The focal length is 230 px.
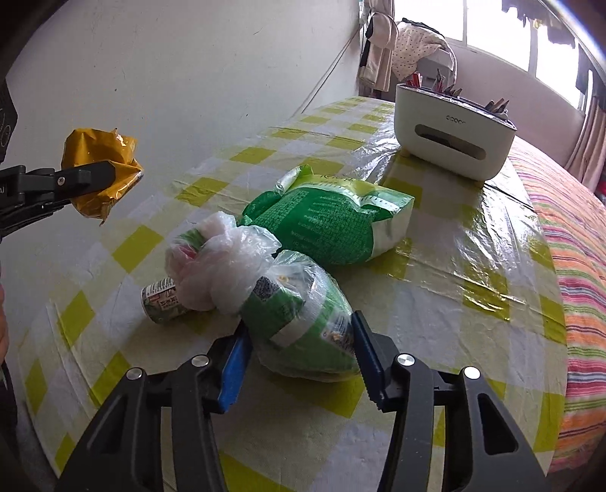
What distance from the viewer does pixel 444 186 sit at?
0.28 metres

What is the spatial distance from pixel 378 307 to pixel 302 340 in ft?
0.27

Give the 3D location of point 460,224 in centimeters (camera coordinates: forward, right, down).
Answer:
(22.1, 18.0, -3.8)

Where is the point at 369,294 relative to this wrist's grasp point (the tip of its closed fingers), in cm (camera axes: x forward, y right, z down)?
(3.9, 4.8, -0.9)

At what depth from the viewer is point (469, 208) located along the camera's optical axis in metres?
0.24

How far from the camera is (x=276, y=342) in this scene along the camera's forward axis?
0.327 ft

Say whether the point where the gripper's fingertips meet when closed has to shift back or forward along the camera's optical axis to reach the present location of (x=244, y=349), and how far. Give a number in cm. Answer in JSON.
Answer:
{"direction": "back", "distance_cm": 3.5}

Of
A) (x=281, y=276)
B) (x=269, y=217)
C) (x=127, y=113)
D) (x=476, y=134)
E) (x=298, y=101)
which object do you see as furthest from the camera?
(x=298, y=101)

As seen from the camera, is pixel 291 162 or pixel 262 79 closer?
pixel 291 162

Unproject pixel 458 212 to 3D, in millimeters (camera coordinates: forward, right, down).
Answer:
(236, 191, -55)

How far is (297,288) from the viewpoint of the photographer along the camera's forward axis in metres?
0.10

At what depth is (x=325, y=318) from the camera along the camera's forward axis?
0.329ft

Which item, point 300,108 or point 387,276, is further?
point 300,108

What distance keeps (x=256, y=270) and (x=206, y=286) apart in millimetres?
23

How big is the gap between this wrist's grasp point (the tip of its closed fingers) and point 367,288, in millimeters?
65

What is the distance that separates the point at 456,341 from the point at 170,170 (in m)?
0.63

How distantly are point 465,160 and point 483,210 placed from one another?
0.08 metres

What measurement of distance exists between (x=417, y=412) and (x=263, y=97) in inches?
32.75

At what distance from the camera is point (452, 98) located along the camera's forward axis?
26.3 centimetres

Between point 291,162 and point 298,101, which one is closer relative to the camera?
point 291,162

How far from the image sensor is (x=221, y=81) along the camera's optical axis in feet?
1.54

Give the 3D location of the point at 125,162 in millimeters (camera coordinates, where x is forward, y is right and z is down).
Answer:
(114, -120, -65)

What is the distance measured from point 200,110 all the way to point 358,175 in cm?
47.3

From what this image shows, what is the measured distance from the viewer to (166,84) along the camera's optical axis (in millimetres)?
352

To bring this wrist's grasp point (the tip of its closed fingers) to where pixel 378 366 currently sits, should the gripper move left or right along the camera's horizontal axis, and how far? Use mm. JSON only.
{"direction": "right", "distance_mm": 26}

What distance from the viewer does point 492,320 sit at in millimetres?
142

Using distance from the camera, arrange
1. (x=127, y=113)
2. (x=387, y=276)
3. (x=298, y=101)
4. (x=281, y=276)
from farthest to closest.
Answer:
1. (x=298, y=101)
2. (x=127, y=113)
3. (x=387, y=276)
4. (x=281, y=276)
